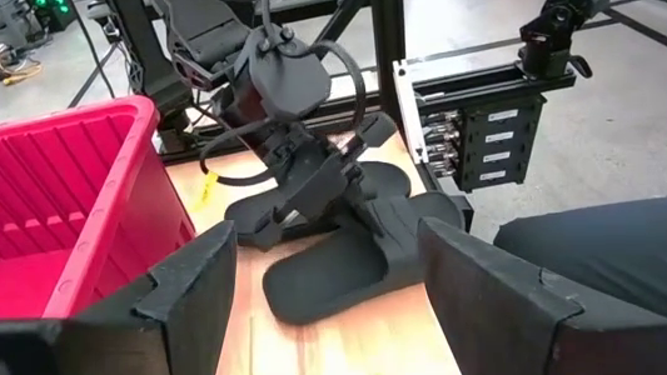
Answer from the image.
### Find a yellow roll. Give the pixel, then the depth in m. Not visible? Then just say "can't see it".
can't see it

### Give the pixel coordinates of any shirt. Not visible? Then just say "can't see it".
can't see it

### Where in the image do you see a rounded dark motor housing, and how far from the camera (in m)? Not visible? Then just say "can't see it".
<288, 75>, 0.322m

